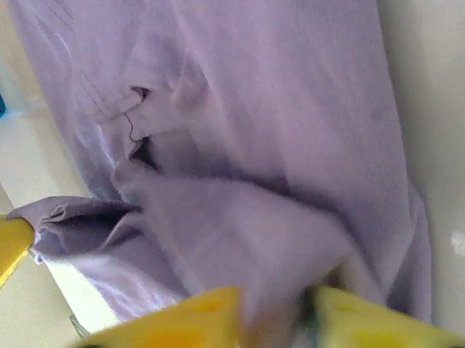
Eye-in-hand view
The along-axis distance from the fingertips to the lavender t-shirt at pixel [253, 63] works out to 2 in.
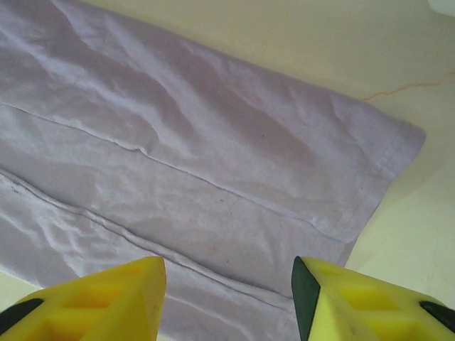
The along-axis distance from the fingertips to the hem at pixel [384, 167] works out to 5 in.
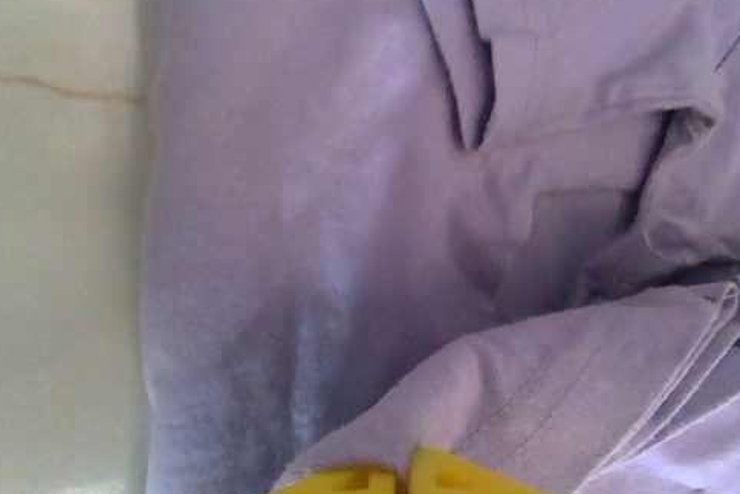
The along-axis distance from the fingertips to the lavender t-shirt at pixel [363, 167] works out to 3 in.
